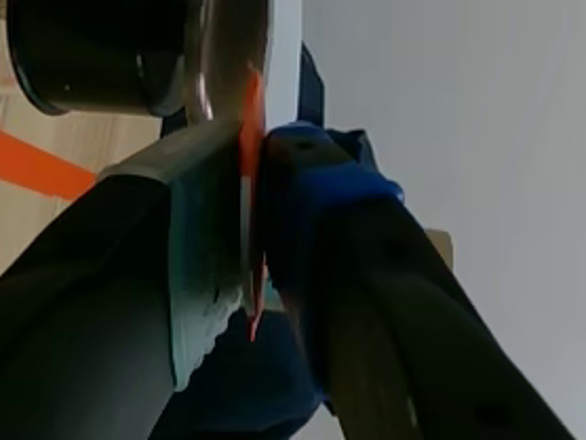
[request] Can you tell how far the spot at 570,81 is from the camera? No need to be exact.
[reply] approx. 99 centimeters
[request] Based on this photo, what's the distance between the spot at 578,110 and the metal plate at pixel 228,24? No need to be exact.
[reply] approx. 94 centimeters
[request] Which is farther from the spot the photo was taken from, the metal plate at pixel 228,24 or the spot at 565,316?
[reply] the spot at 565,316
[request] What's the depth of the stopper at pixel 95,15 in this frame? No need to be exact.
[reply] approx. 14 centimeters
